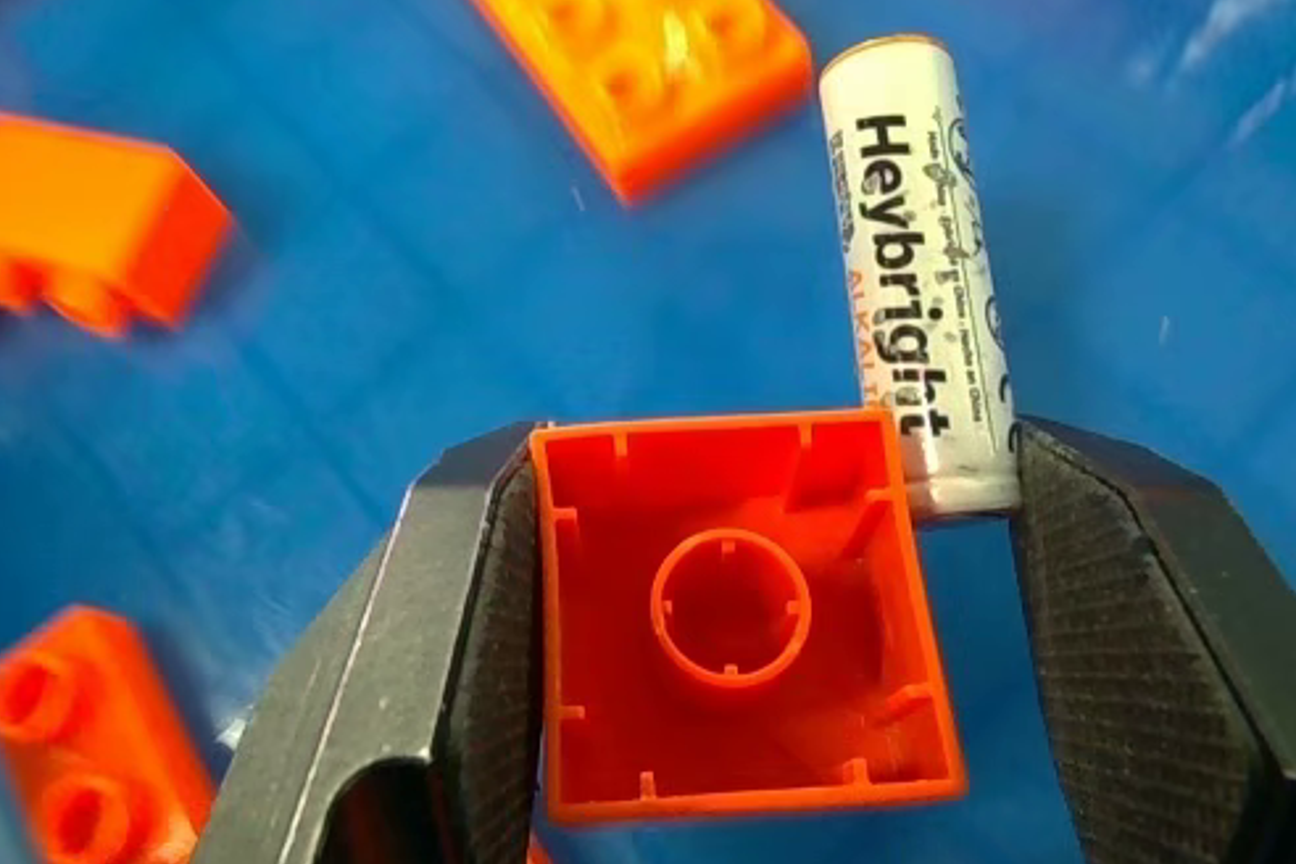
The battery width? ~0.014 m
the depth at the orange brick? ~0.098 m
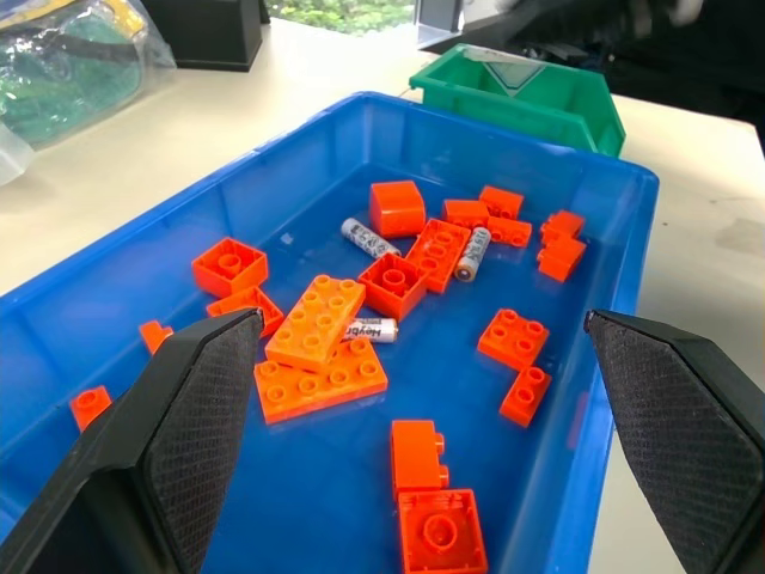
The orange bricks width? ~0.029 m
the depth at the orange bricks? ~0.234 m
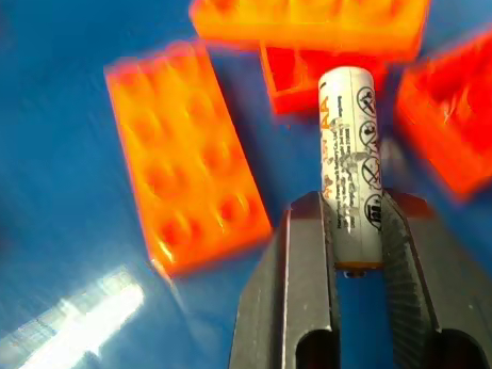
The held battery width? ~0.014 m
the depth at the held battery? ~0.098 m
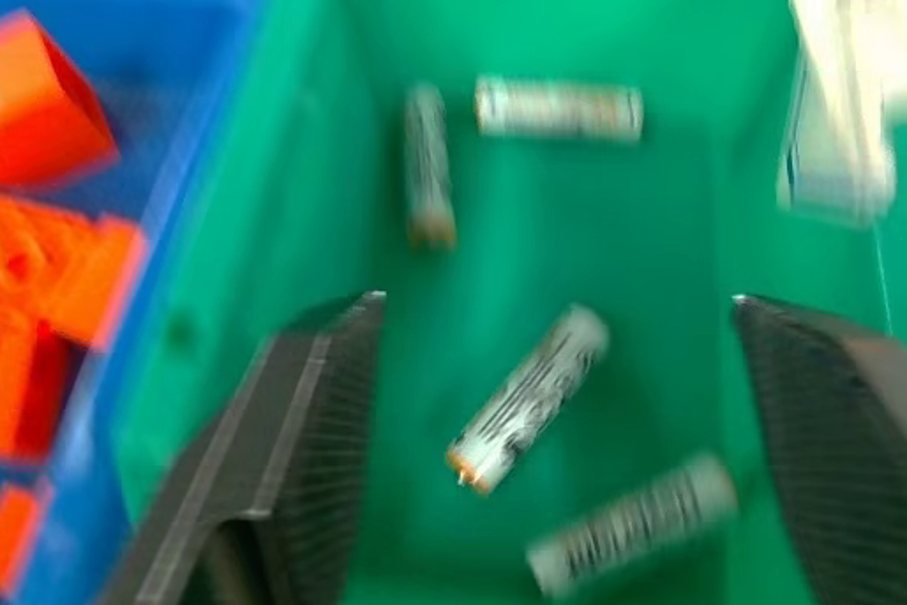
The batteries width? ~0.017 m
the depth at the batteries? ~0.195 m
